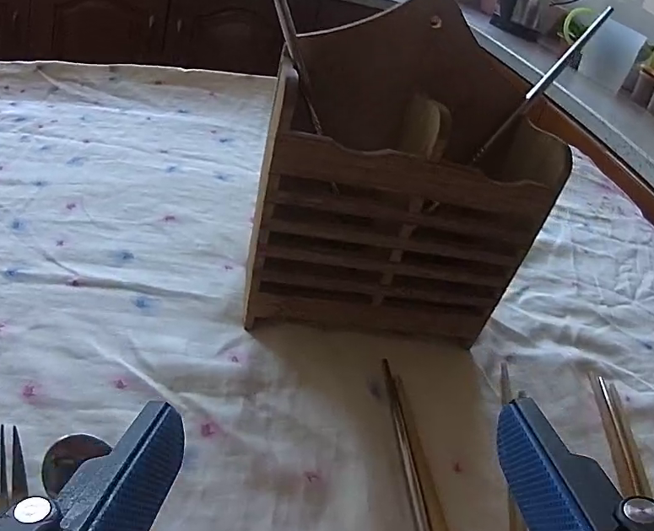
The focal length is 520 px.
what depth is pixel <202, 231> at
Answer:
The camera is 0.336 m from pixel <202, 231>.
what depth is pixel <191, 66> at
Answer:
The camera is 1.177 m from pixel <191, 66>.
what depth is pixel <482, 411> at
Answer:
The camera is 0.272 m from pixel <482, 411>.
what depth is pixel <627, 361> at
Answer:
The camera is 0.338 m from pixel <627, 361>.
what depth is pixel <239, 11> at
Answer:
The camera is 1.109 m from pixel <239, 11>.
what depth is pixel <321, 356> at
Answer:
The camera is 0.276 m from pixel <321, 356>.
